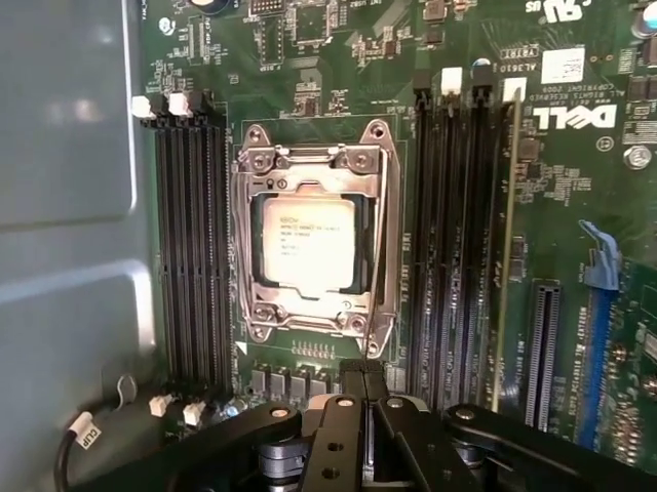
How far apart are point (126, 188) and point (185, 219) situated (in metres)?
0.033

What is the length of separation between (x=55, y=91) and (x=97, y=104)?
2.0 centimetres

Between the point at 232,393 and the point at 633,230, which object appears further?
the point at 232,393

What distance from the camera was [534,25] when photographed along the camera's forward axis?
0.476ft

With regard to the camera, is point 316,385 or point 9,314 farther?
point 316,385

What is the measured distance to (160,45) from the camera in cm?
19.3

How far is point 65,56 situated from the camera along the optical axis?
0.163 meters

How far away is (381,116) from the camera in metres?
0.166

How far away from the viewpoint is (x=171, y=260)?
0.674 feet

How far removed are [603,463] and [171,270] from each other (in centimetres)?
18.7

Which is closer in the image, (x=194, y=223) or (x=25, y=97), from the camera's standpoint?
(x=25, y=97)

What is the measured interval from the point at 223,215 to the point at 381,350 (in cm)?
9.6

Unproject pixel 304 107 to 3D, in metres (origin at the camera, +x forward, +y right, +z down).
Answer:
(0.175, -0.011, -0.062)

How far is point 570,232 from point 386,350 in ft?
0.286

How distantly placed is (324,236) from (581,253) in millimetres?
99

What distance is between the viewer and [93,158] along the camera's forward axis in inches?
7.03

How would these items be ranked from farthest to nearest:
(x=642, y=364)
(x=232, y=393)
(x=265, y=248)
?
(x=232, y=393) → (x=265, y=248) → (x=642, y=364)

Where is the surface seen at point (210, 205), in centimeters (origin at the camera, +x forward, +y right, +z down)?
(19.3, -5.6, -2.2)

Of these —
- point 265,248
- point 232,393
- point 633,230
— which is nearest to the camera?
point 633,230

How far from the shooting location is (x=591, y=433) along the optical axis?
5.90 inches

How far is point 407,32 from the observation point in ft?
0.520

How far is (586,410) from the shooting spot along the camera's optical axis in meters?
0.153

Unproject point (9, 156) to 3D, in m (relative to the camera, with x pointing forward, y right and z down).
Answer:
(0.145, -0.116, -0.034)
